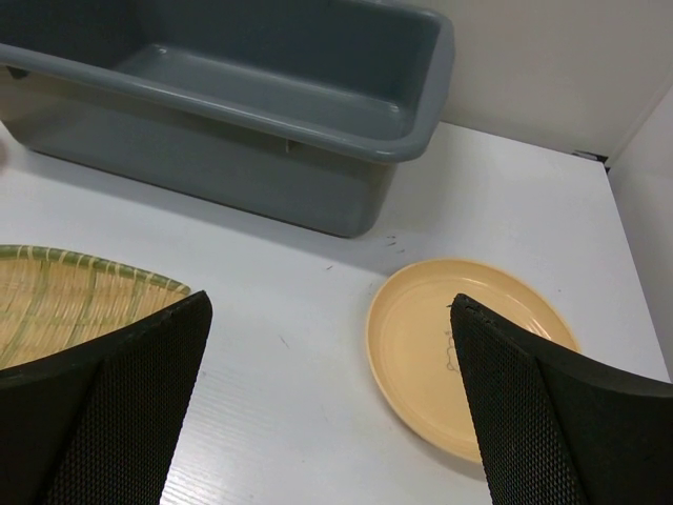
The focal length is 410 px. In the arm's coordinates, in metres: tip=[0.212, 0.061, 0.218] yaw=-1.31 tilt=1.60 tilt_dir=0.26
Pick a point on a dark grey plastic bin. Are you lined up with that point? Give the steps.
Dark grey plastic bin: pixel (164, 89)
Spot straight below the gripper: (308, 463)
Offset right in the picture ≈ -0.144 m
Offset up in the picture ≈ 0.248 m
Picture right, in the arm's axes = (cos(yaw), sin(yaw)) = (cos(-1.31), sin(-1.31)) = (0.258, -0.966)
Picture up, in the arm's axes = (-sin(yaw), cos(yaw)) = (0.966, 0.258)
Move = offset right × picture right + offset up × picture up = -0.144 × (0.258, -0.966) + 0.248 × (0.966, 0.258) = (0.202, 0.203) m
Target = tip + move = (0.212, 0.061) + (0.202, 0.203) = (0.414, 0.264) m
Length of the move = √(0.202² + 0.203²) = 0.286 m
Lined up (within 0.02 m)? 0.286 ≥ 0.02, so no
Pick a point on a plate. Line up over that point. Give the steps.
Plate: pixel (410, 341)
Spot straight below the gripper: (308, 463)
Offset right in the picture ≈ 0.087 m
Offset up in the picture ≈ 0.105 m
Picture right, in the arm's axes = (cos(yaw), sin(yaw)) = (cos(-1.31), sin(-1.31)) = (0.258, -0.966)
Picture up, in the arm's axes = (-sin(yaw), cos(yaw)) = (0.966, 0.258)
Move = offset right × picture right + offset up × picture up = 0.087 × (0.258, -0.966) + 0.105 × (0.966, 0.258) = (0.124, -0.057) m
Target = tip + move = (0.212, 0.061) + (0.124, -0.057) = (0.336, 0.004) m
Length of the move = √(0.124² + (-0.057)²) = 0.136 m
Lined up before the move (within 0.02 m)? 0.136 ≥ 0.02, so no
